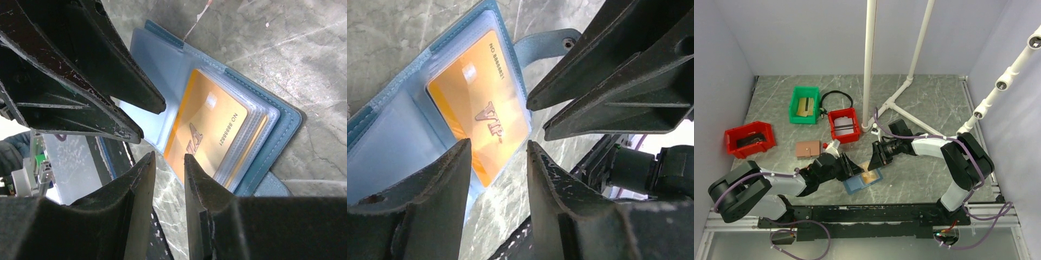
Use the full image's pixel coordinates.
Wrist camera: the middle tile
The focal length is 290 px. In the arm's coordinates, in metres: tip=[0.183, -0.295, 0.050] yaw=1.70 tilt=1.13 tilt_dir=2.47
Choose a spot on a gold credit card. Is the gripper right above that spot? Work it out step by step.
Gold credit card: pixel (478, 106)
Where the gripper would land: (460, 136)
Gap right in the image ~ 0.013 m
Gap up in the image ~ 0.015 m
Image right, in the arm's axes = (cos(yaw), sin(yaw)) = (cos(1.70), sin(1.70)) = (-0.129, 0.992)
Image up, in the arm's axes = (-sin(yaw), cos(yaw)) = (-0.992, -0.129)
Move = gap right * image right + gap up * image up = 0.013 * (-0.129, 0.992) + 0.015 * (-0.992, -0.129) = (-0.017, 0.011) m
New position = tip + move = (0.183, -0.295) + (-0.017, 0.011) = (0.166, -0.284) m
Distance to move = sqrt((-0.017)**2 + 0.011**2) = 0.02025 m
Lined up (within 0.02 m)? 0.02025 >= 0.02, so no
